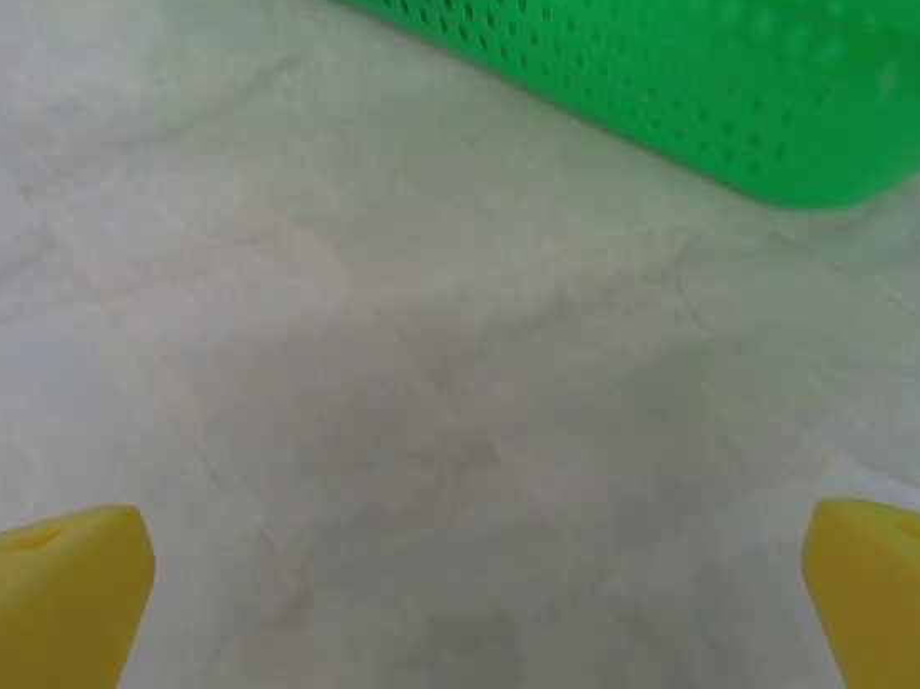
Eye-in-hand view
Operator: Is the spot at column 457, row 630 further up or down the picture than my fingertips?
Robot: down
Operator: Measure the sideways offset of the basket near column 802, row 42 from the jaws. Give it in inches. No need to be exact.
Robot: right 3
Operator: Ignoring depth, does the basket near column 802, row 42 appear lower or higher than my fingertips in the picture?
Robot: higher
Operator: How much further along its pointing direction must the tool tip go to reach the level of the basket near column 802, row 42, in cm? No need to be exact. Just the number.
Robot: 8
